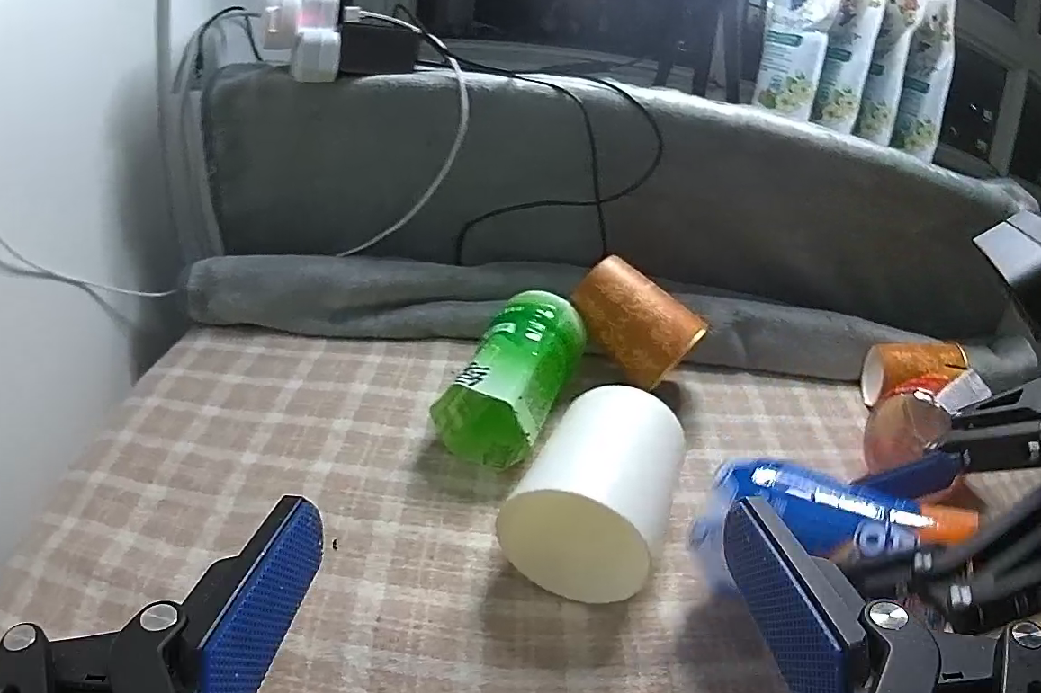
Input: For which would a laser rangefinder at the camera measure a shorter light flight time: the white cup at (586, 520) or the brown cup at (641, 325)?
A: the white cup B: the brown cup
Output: A
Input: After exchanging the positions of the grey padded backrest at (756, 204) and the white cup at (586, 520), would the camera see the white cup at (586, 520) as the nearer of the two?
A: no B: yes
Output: A
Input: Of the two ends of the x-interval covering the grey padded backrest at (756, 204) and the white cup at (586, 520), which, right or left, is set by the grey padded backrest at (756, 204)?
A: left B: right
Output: B
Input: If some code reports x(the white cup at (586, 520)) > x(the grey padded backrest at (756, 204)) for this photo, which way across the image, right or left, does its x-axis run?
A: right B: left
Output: B
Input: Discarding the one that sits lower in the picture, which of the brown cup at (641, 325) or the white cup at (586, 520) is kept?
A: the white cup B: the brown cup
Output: B
